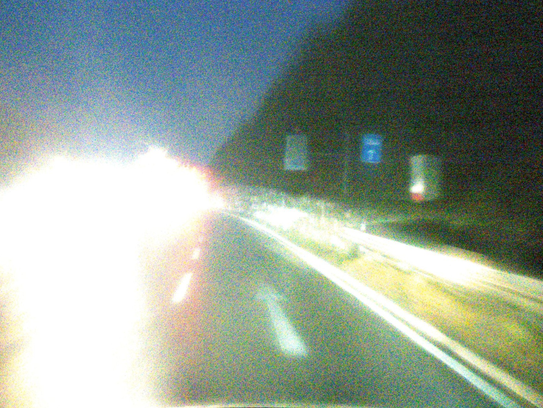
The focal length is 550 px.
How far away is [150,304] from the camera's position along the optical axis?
7.80 meters

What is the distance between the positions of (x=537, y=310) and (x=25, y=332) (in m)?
5.34

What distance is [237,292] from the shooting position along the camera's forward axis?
898 cm

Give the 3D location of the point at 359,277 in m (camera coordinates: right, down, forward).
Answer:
(1.62, 1.29, 10.13)

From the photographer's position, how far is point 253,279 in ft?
34.5

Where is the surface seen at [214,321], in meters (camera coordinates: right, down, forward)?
(-0.72, 1.41, 6.93)

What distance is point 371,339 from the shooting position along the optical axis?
620cm

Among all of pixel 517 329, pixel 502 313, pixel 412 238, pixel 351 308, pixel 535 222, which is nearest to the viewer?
pixel 517 329

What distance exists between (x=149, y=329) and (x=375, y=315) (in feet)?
9.90

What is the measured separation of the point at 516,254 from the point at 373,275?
7.51ft

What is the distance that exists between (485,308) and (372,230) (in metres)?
9.03

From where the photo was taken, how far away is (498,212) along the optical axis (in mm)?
10692

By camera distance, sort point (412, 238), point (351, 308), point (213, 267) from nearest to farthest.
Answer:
point (351, 308) → point (213, 267) → point (412, 238)

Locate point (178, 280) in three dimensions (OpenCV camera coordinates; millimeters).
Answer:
(-1716, 1338, 10061)

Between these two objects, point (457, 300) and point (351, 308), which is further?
point (351, 308)

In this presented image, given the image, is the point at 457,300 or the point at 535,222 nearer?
the point at 457,300

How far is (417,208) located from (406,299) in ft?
25.2

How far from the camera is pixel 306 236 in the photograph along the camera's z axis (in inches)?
799

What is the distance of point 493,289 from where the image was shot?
5.87 m

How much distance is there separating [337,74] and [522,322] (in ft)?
28.8

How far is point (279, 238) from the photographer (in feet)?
70.8

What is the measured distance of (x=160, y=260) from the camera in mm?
13457

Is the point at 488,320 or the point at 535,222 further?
the point at 535,222
